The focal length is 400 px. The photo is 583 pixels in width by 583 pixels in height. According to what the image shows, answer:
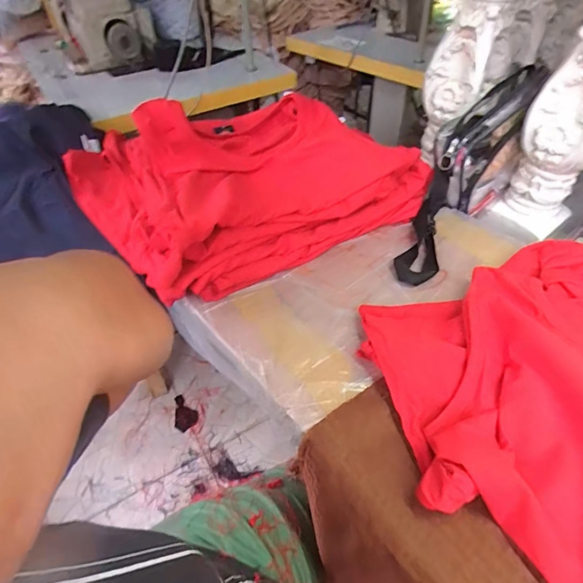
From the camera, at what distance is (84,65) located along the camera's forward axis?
911 millimetres

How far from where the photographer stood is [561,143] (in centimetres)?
61.8

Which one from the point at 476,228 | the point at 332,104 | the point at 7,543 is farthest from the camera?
the point at 332,104

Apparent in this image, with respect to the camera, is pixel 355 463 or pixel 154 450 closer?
pixel 355 463

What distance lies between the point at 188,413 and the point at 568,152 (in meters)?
1.075

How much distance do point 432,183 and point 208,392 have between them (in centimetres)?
86.6

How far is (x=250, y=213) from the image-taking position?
0.598 metres

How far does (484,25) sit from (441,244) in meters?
0.364

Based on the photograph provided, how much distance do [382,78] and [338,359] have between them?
0.957 meters

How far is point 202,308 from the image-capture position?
0.573m

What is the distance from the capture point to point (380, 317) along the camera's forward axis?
0.525m

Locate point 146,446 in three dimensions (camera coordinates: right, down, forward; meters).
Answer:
(-0.402, 0.430, 1.101)

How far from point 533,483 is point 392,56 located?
1182mm

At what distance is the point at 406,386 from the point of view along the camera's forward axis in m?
0.462

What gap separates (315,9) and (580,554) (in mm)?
1464

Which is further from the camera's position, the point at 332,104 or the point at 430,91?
the point at 332,104

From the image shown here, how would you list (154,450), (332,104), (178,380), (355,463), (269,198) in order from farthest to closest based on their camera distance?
(332,104) > (178,380) > (154,450) > (269,198) > (355,463)

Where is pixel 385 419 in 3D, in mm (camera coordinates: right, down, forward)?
(105, 143, 445)

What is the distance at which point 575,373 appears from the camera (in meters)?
0.431

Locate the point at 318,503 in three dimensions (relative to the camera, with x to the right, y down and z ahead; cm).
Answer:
(3.0, 23.5, 44.0)

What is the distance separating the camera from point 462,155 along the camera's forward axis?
2.135 feet

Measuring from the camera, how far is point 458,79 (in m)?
0.722

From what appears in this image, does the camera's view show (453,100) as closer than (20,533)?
No
